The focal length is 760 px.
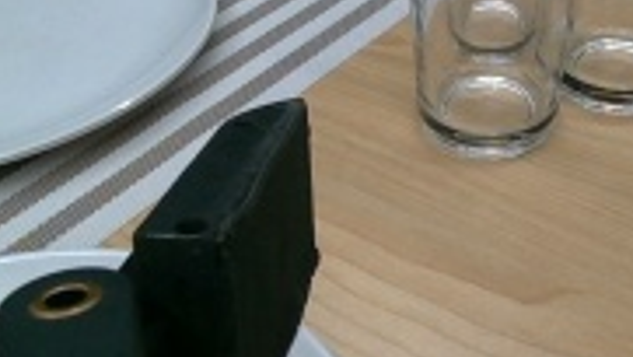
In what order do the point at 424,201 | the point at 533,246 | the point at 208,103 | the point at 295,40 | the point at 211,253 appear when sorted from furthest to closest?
the point at 295,40 > the point at 208,103 > the point at 424,201 > the point at 533,246 > the point at 211,253

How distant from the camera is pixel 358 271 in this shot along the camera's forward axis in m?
0.26

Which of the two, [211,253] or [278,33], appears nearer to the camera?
[211,253]

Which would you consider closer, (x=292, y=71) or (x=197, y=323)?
(x=197, y=323)

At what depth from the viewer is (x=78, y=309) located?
0.07 metres

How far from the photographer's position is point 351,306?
247 mm

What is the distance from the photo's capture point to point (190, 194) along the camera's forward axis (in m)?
0.08

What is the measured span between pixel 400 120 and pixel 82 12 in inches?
7.28

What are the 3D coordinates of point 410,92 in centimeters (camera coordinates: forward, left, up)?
(32.9, -4.2, 3.7)

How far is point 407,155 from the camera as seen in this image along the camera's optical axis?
0.30 meters

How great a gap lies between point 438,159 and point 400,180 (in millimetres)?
19

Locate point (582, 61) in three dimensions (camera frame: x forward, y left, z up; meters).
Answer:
(0.295, -0.108, 0.047)

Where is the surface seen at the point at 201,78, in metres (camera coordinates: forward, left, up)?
(0.354, 0.050, 0.045)

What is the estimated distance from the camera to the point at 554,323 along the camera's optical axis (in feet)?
0.75

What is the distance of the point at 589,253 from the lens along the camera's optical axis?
247mm

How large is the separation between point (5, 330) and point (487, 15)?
208mm

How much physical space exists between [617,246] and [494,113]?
0.214ft

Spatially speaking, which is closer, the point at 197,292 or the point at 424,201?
the point at 197,292

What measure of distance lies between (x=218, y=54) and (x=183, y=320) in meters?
0.30

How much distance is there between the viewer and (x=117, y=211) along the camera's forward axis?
0.965 ft

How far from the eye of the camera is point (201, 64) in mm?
363

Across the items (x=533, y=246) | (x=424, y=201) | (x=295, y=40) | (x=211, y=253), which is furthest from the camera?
(x=295, y=40)

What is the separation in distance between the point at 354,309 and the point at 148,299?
6.87 inches
